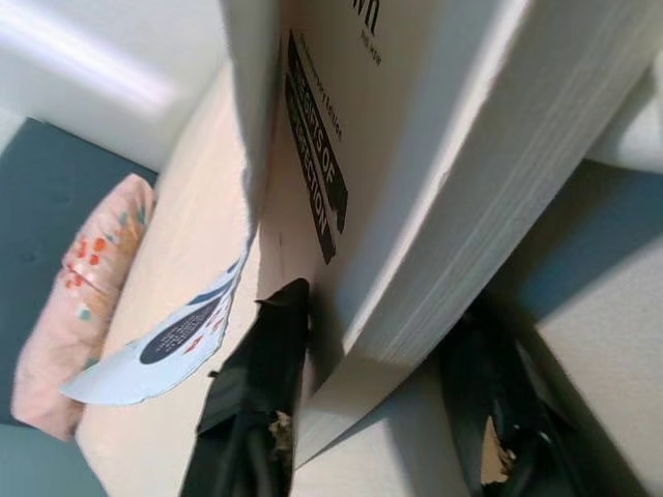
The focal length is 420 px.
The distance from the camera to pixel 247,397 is 6.6 cm.
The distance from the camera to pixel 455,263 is 6.4 cm.
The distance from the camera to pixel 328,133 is 10.0 cm.
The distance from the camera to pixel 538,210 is 6.3 cm.
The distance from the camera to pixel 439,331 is 7.3 cm.
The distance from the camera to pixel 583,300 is 7.4 cm.
